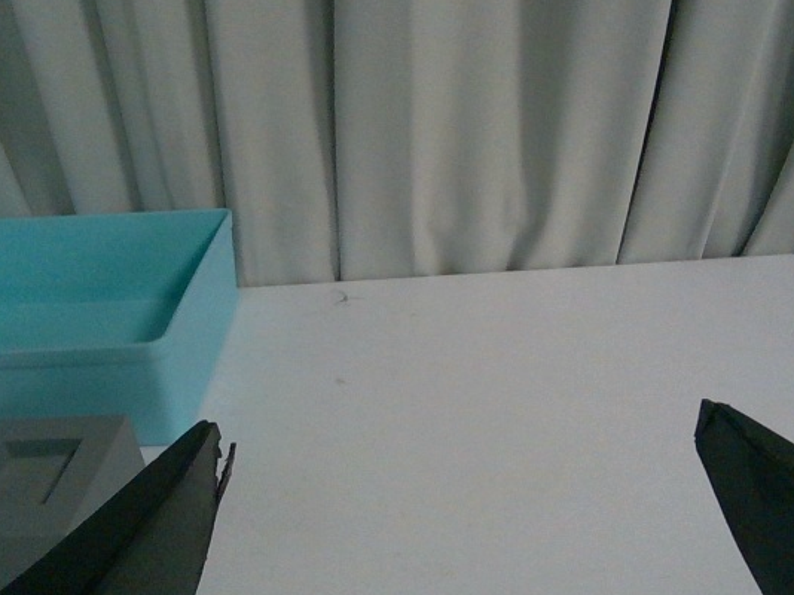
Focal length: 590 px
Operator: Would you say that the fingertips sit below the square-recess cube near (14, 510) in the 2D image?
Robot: No.
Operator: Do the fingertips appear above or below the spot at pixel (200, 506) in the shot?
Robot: Above.
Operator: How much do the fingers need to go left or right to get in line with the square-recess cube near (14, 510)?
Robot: 20.9 cm to the left.
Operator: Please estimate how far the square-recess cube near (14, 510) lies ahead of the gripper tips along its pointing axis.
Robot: 13.7 cm.
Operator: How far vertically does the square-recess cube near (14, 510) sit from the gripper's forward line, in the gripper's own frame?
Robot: 19.0 cm down.
